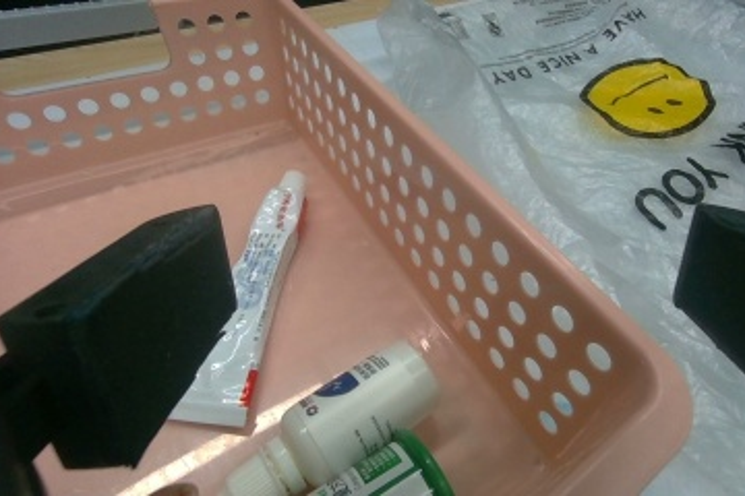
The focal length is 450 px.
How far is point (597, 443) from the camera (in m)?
0.112
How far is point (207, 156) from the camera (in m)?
0.277
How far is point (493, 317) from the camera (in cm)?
16.9
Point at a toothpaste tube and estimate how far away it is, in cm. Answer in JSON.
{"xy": [251, 300], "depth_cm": 19.5}
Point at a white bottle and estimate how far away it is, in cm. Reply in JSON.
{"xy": [356, 408], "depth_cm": 15.1}
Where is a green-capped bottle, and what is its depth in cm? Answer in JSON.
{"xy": [398, 470], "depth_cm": 13.4}
